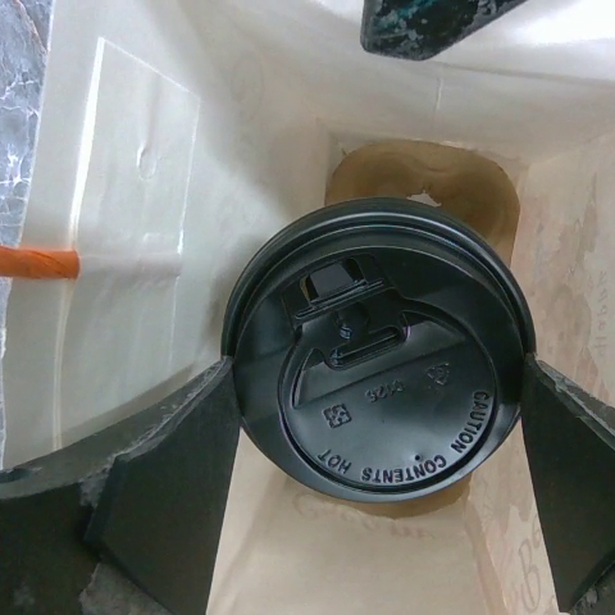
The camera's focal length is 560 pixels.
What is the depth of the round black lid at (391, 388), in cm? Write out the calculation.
Real size ≈ 8.0 cm
Edges: (342, 204), (420, 495)
Apparent size = √((420 − 342)² + (495 − 204)²) = 301 px
Distance from the camera = focal length × real size ÷ apparent size = 560 × 8.0 ÷ 301 = 14.9 cm
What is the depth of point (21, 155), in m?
0.23
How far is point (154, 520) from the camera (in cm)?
8.9
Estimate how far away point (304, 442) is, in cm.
14.7
